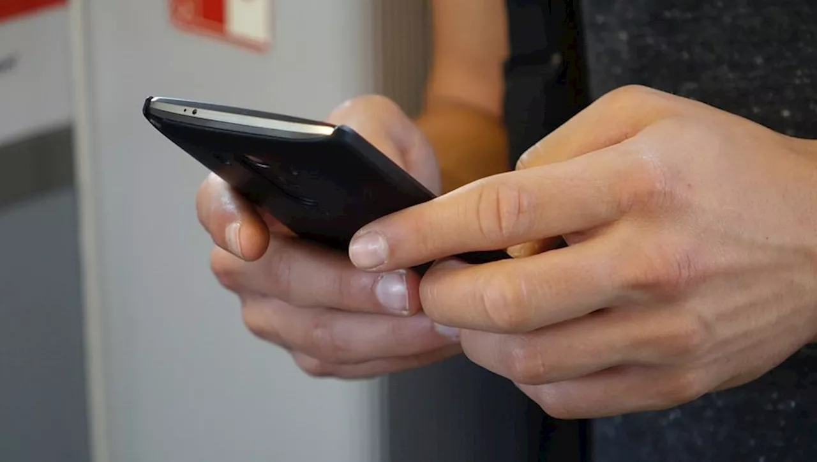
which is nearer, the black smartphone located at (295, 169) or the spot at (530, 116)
black smartphone located at (295, 169)
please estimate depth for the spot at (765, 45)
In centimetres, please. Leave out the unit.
55.9
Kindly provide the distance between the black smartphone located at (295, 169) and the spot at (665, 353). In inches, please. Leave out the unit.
5.5
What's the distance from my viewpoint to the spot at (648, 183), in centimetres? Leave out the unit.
45.4
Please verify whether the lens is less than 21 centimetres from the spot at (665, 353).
No.
